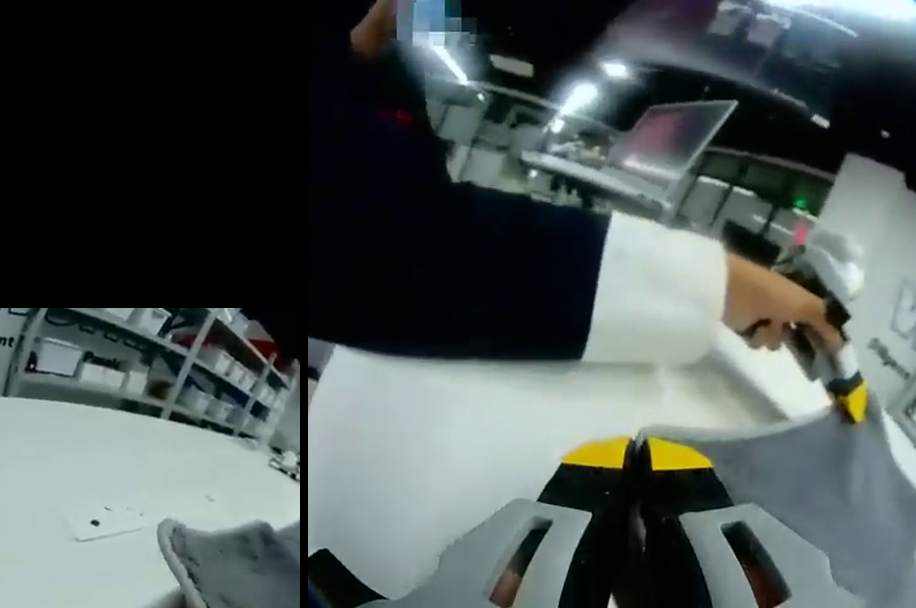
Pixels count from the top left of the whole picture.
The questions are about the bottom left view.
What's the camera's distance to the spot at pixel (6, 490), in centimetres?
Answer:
25.2 cm.
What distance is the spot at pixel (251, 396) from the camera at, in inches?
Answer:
129.4 in, roughly.
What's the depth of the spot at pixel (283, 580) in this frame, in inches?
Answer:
I'd say 9.4 in.
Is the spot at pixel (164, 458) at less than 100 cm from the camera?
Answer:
Yep
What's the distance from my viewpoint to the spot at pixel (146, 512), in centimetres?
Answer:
Maybe 30.8 cm.
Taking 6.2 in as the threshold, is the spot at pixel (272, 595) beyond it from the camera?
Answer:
Yep
